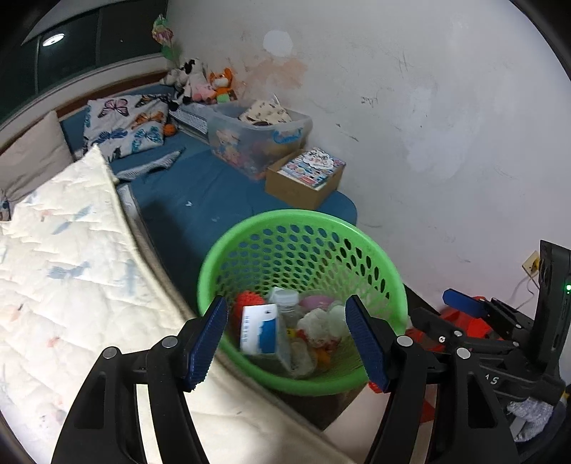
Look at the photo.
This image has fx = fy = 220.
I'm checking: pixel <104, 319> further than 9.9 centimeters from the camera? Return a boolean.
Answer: true
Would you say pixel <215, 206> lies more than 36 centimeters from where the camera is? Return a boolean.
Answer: true
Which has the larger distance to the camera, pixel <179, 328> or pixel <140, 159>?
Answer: pixel <140, 159>
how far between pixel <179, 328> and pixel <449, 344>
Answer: 22.2 centimeters
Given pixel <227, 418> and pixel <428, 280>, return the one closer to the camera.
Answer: pixel <227, 418>
